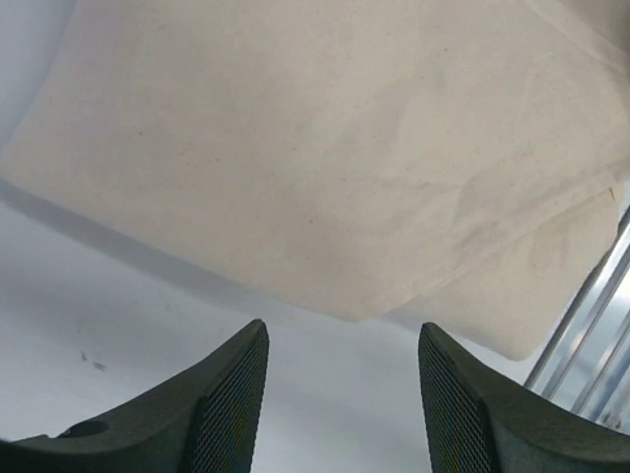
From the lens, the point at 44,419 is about 246 mm away.
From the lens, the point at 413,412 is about 297 mm away.
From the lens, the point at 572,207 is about 226 mm away.
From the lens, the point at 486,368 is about 107 mm away.
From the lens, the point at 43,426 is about 246 mm away.
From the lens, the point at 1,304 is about 234 mm away.
